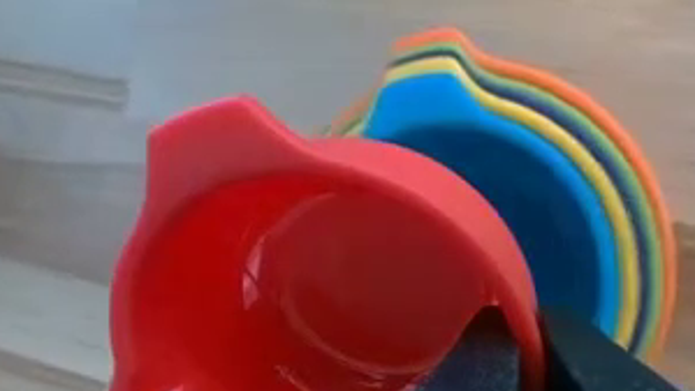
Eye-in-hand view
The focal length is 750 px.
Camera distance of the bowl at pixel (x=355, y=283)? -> 127 mm.
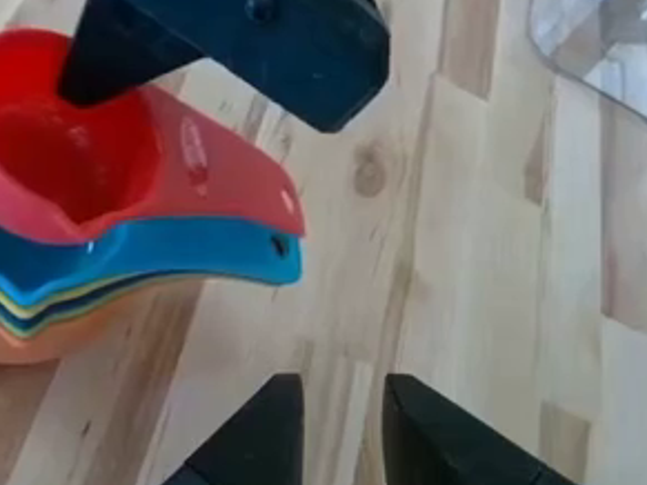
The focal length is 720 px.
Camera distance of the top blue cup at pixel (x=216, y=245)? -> 218 mm.
